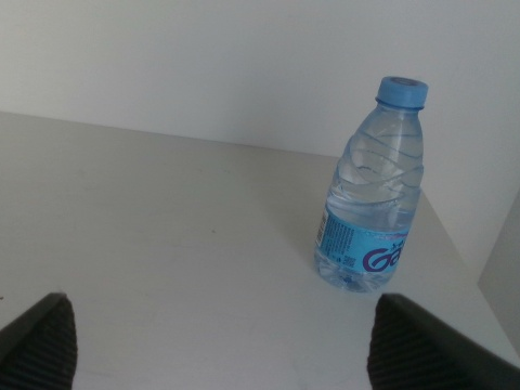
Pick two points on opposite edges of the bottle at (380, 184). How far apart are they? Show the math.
True size ~ 6.0 cm
Endpoints: (335, 170), (418, 196)
Apparent size = sqrt((418 - 335)**2 + (196 - 170)**2) = 87 px
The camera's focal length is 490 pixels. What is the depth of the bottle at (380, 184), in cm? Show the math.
Depth = focal length * true size / apparent size = 490 * 6.0 / 87 = 33.8 cm
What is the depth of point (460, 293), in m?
0.407
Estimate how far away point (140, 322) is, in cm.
33.8
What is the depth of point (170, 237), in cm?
43.6
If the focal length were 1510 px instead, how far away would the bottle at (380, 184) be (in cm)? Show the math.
Depth = focal length * true size / apparent size = 1510 * 6.0 / 87 = 104.1 cm
